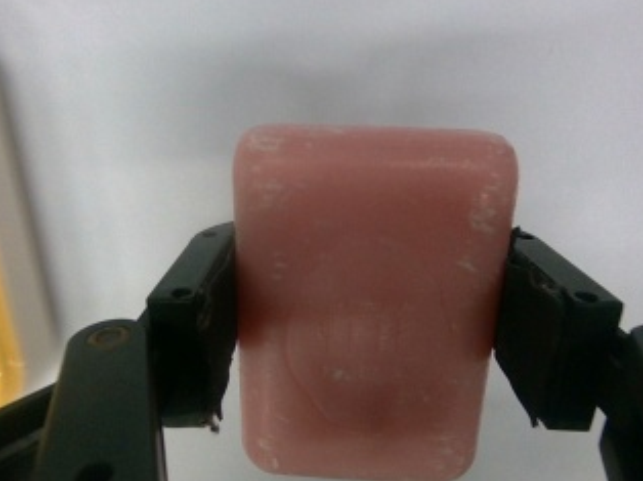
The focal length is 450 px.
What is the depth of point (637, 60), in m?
0.15
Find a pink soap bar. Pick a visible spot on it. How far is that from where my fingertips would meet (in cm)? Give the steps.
Where the fingertips would meet: pixel (351, 263), depth ≈ 11.2 cm
Pink soap bar: pixel (375, 205), depth ≈ 7.0 cm
Ahead = object depth − fingertip depth = 7.0 − 11.2 = -4.2 cm
Right of the fingertips ≈ 0.0 cm
Down from the fingertips ≈ -1.1 cm
Straight-line distance = √(ahead² + right² + down²) = √((-4.2)² + 0.0² + (-1.1)²) = 4.3 cm
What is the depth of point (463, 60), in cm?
15.3
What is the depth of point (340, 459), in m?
0.08
